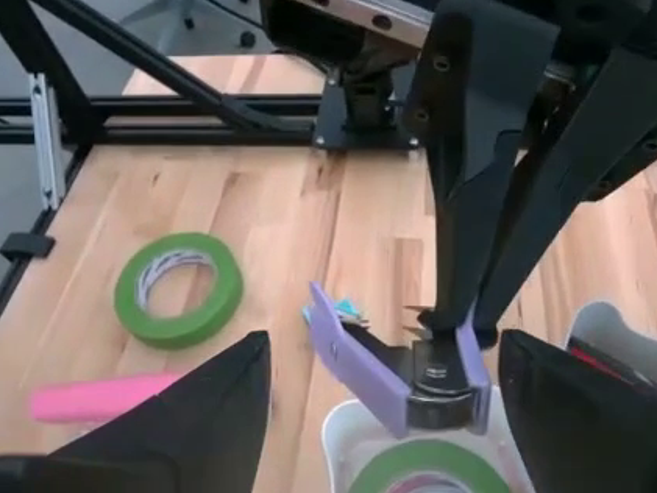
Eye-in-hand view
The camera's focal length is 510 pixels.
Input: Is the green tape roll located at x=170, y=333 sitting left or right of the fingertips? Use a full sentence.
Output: With the gripper as reference, the green tape roll located at x=170, y=333 sits to the left.
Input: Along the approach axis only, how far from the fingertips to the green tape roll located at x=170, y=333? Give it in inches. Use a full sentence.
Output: The gripper's remaining advance to be level with the green tape roll located at x=170, y=333 is 12.3 in.
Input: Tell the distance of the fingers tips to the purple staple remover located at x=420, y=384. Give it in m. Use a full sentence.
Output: From the end effector fingertips to the purple staple remover located at x=420, y=384 it is 0.013 m.
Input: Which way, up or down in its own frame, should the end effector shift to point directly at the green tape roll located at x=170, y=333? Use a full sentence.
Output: In the gripper's frame, the vertical direction toward the green tape roll located at x=170, y=333 is down.
